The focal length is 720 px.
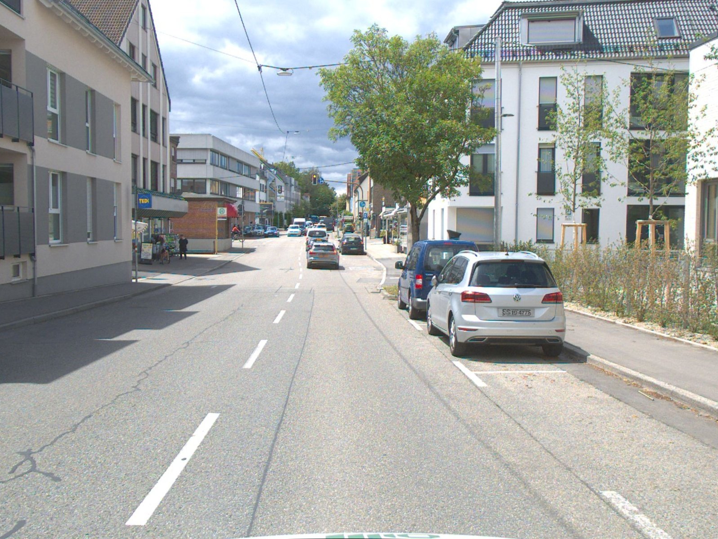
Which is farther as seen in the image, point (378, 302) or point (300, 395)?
point (378, 302)

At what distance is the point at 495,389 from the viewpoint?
8.74 m

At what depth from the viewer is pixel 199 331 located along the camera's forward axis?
13724mm

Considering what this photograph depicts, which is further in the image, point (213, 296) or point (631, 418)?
point (213, 296)

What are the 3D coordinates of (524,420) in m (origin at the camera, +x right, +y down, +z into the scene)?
(1.61, 1.40, 7.07)

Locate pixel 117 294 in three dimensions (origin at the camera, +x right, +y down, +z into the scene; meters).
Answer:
(-7.59, 0.76, 22.64)

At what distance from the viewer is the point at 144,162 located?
44359 millimetres

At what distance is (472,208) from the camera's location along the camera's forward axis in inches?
1434

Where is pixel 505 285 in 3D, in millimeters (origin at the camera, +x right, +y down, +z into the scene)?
(2287, 241, 11388)

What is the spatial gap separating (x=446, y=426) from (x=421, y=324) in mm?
8906

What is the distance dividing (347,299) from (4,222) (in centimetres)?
979

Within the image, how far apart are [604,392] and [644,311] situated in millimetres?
6385

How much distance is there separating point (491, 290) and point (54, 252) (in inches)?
596

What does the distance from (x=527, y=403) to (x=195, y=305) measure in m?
13.4

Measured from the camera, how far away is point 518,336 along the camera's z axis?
10815mm

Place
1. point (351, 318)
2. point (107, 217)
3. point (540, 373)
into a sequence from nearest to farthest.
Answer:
point (540, 373) < point (351, 318) < point (107, 217)

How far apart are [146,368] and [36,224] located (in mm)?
12095

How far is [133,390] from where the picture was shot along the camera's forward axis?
26.6 feet

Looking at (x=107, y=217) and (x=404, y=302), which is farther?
(x=107, y=217)

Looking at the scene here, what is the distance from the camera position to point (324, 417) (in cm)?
696

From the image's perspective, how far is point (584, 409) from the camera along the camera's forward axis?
25.2 ft

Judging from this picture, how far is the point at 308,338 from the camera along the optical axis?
519 inches

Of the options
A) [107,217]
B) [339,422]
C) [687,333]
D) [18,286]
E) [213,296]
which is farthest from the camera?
[107,217]
